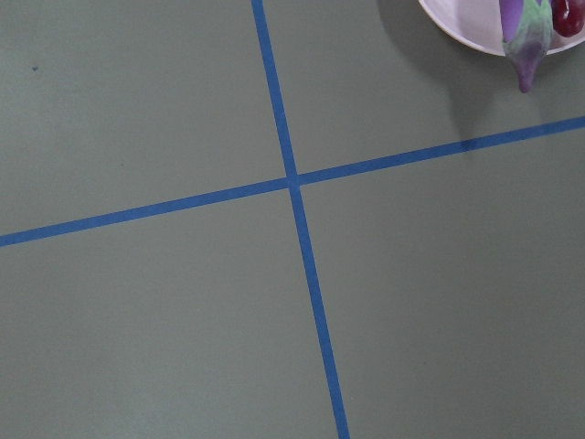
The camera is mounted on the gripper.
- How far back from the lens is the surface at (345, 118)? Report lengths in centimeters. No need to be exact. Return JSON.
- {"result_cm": 39}
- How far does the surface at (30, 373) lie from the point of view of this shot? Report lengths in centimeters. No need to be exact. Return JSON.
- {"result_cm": 40}
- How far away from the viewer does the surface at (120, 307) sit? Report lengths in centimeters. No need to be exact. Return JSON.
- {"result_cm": 40}
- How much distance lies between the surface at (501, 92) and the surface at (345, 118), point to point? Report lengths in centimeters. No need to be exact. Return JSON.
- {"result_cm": 14}
